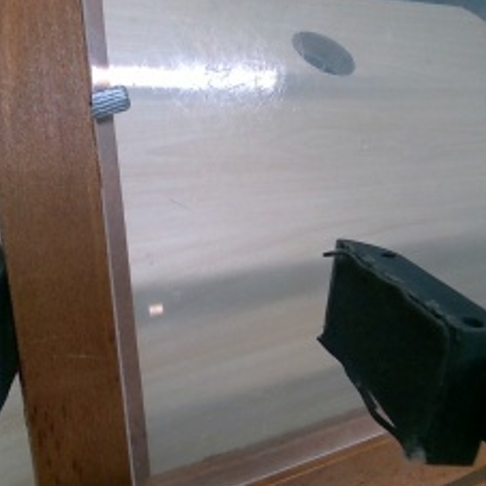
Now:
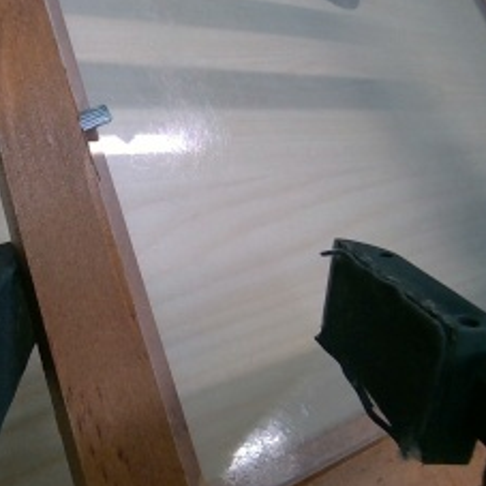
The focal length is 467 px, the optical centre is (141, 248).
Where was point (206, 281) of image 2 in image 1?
[186, 327]
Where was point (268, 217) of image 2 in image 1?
[251, 268]
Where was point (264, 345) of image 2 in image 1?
[240, 384]
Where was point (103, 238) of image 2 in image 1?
moved
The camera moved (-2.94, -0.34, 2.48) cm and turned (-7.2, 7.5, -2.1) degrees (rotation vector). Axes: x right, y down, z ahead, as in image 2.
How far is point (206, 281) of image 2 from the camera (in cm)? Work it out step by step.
In image 1: (186, 327)
Lens distortion: small
Corrected for the turn = (186, 327) rotated by (7.2, -7.5, 2.1) degrees = (123, 268)
Disparity in x = 123 - 206 = -83 px
Pixels from centre = 123 - 141 = -18 px
Depth = (focal length × move right - pixels from centre × move ahead) / disparity = (467 × (-2.94) - (-18) × 2.48) / (-83) = (-1372.98 - (-44.64)) / (-83) = -1328.34 / (-83) = 16.0 cm
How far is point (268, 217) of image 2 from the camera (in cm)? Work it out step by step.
In image 1: (251, 268)
Lens distortion: small
Corrected for the turn = (251, 268) rotated by (7.2, -7.5, 2.1) degrees = (188, 212)
Disparity in x = 188 - 268 = -80 px
Pixels from centre = 188 - 141 = 47 px
Depth = (focal length × move right - pixels from centre × move ahead) / disparity = (467 × (-2.94) - 47 × 2.48) / (-80) = (-1372.98 - 116.56) / (-80) = -1489.54 / (-80) = 18.6 cm
